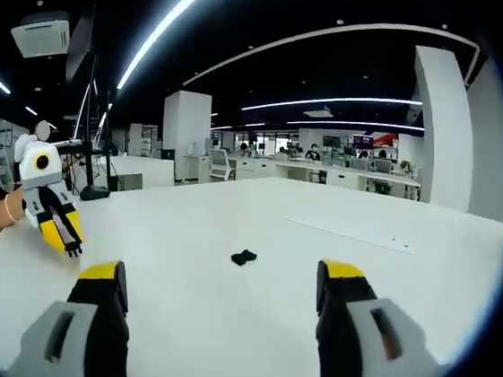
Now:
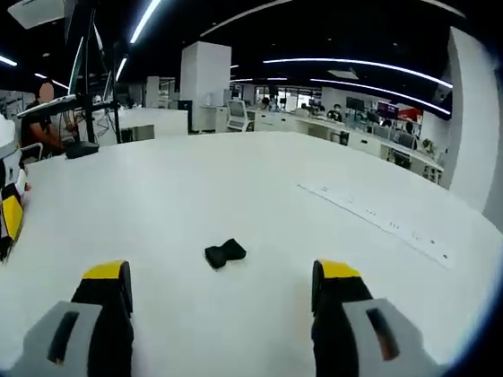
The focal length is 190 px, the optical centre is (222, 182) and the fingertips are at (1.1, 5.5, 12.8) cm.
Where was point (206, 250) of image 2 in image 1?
[232, 256]
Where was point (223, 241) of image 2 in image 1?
[240, 250]
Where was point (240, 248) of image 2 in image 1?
[252, 254]
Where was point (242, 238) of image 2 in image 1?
[251, 250]
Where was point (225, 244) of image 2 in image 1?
[242, 252]
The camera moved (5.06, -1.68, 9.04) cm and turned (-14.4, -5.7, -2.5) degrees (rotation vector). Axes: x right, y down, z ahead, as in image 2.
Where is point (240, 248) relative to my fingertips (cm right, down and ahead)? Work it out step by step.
Same point in image 1: (252, 254)
Lens distortion: too large to triangulate
Depth ≈ 14.6 cm
Right of the camera ≈ 1.5 cm
Down from the camera ≈ 5.3 cm
From the fingertips = (right, down, depth) - fingertips = (1.5, 5.3, 14.6) - (1.1, 5.5, 12.8) = (0.4, -0.2, 1.8) cm
If I closed now, would that point be between the fingertips? no
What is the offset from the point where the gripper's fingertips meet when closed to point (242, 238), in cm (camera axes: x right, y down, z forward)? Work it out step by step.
Same point in image 1: (251, 250)
Lens distortion: too large to triangulate
Depth ≈ 16.8 cm
Right of the camera ≈ 1.8 cm
Down from the camera ≈ 5.1 cm
From the fingertips = (right, down, depth) - fingertips = (1.8, 5.1, 16.8) - (1.1, 5.5, 12.8) = (0.7, -0.4, 4.0) cm
If I closed now, would that point be between the fingertips? no
